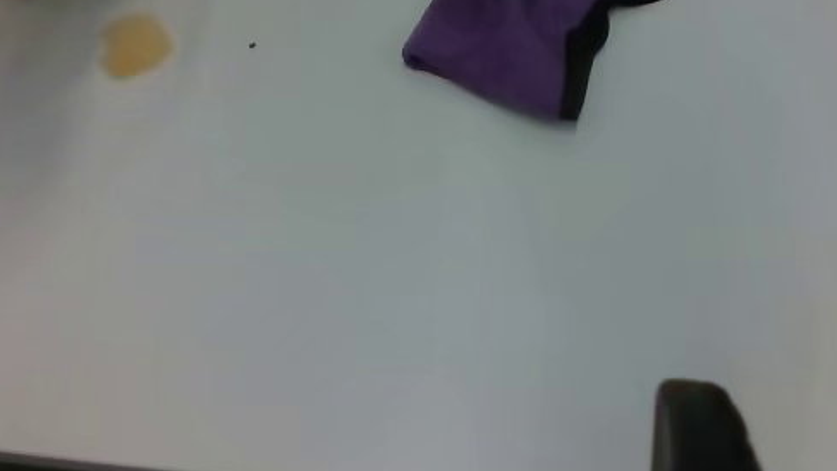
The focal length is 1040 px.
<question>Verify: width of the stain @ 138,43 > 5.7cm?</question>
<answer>No.</answer>
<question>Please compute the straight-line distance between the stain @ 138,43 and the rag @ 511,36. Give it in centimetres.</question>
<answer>Approximately 21.2cm.</answer>
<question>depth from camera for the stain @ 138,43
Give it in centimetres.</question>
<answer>Approximately 59.7cm.</answer>
